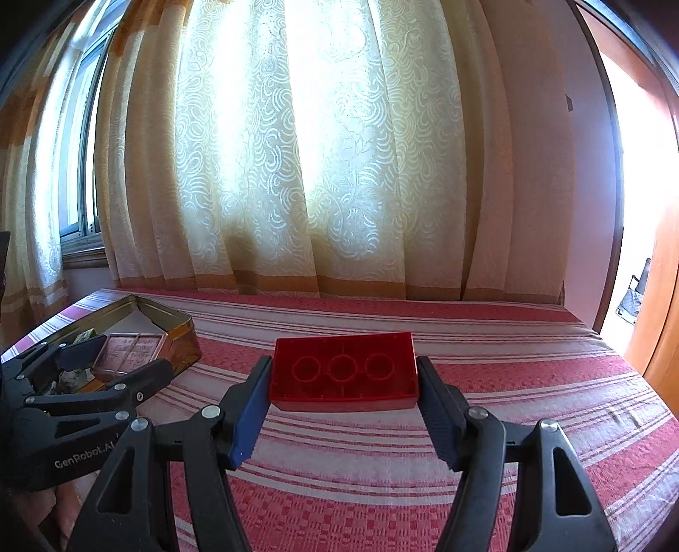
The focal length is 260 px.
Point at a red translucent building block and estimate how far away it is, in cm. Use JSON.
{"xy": [347, 372], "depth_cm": 10.6}
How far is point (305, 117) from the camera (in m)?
0.351
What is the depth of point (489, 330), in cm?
34.5
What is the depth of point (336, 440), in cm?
18.6
